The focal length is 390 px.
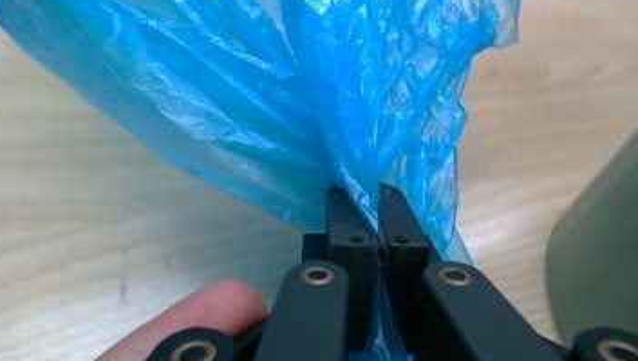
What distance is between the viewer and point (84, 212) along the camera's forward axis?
0.599 ft

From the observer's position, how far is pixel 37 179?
0.188m

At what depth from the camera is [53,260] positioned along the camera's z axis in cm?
16.8

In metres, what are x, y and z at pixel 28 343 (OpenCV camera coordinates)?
(-0.112, 0.063, 0.151)

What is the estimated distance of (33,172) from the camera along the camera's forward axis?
190mm

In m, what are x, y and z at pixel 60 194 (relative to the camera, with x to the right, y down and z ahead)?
(-0.122, 0.006, 0.186)

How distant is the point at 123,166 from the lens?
0.199 meters

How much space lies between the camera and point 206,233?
188mm

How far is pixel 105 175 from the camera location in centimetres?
19.5

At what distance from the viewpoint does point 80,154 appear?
7.87 inches

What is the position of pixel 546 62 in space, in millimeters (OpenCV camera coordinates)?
(175, -91, 298)

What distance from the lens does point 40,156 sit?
0.196 metres

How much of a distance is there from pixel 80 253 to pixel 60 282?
0.014 meters

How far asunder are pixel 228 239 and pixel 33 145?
4.36 inches

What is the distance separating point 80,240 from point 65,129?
0.068 meters

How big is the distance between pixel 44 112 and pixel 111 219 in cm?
7.9

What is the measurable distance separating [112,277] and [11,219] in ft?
0.178

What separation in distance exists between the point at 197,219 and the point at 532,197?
190 millimetres
